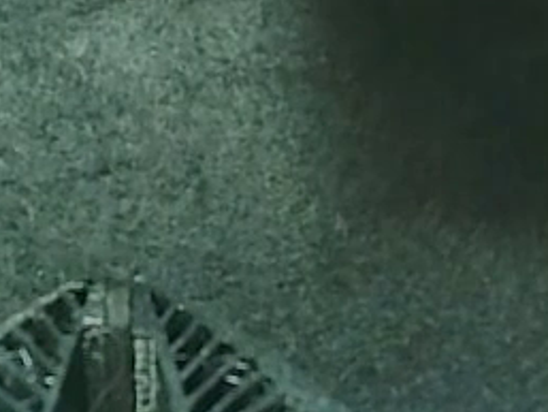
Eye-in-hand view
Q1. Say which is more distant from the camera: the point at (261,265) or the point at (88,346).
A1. point at (261,265)

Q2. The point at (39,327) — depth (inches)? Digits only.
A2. 4.6

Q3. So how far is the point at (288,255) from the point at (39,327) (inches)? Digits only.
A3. 1.6

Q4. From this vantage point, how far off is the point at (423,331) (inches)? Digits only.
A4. 5.6

